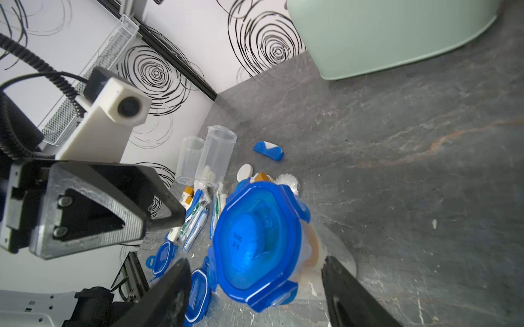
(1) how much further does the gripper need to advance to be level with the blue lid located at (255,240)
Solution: 3.6 centimetres.
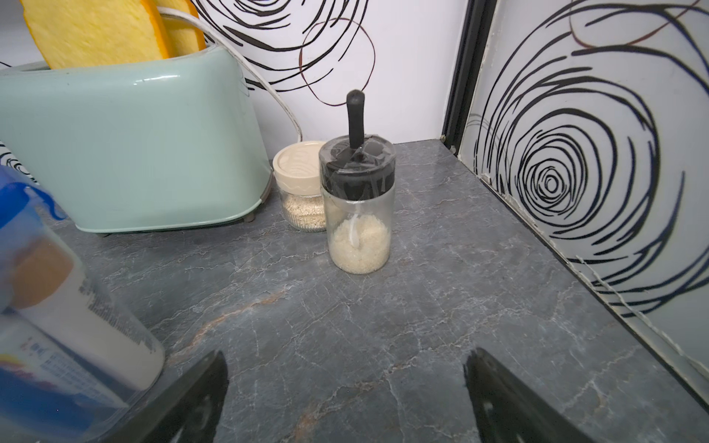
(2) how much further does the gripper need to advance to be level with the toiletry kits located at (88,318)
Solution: 3.2 centimetres.
